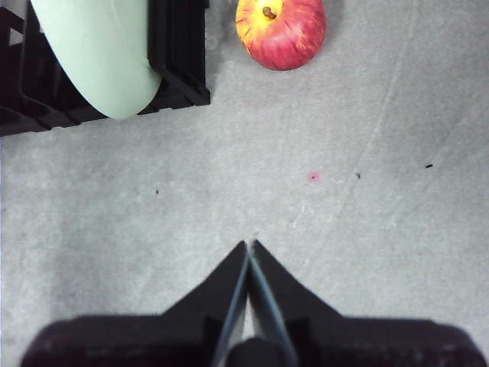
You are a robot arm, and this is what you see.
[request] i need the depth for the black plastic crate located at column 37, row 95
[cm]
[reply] 34.7 centimetres.
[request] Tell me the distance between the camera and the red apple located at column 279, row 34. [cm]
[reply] 26.5 centimetres.
